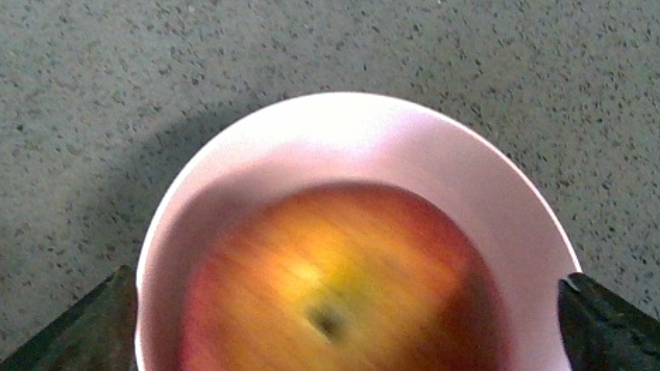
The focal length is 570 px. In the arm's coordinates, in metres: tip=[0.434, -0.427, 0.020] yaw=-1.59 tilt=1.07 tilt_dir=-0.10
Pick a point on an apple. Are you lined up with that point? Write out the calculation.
Apple: pixel (340, 361)
Spot straight below the gripper: (325, 309)
Error right in the picture ≈ 0.002 m
Error up in the picture ≈ -0.010 m
Picture right, in the arm's axes = (cos(yaw), sin(yaw)) = (cos(-1.59), sin(-1.59)) = (-0.019, -1.000)
Picture up, in the arm's axes = (-sin(yaw), cos(yaw)) = (1.000, -0.019)
Move = error right × picture right + error up × picture up = 0.002 × (-0.019, -1.000) + (-0.010) × (1.000, -0.019) = (-0.010, -0.002) m
Goal = tip + move = (0.434, -0.427) + (-0.010, -0.002) = (0.424, -0.429) m
Length of the move = √((-0.010)² + (-0.002)²) = 0.010 m
Lined up (within 0.02 m)? 0.010 < 0.02, so yes
